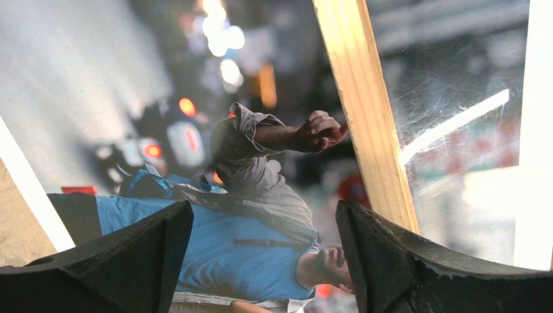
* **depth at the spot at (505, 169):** 13.2 centimeters
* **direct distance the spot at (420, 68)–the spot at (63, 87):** 18.2 centimeters
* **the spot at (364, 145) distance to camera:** 13.1 centimeters
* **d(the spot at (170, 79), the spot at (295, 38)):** 6.6 centimeters
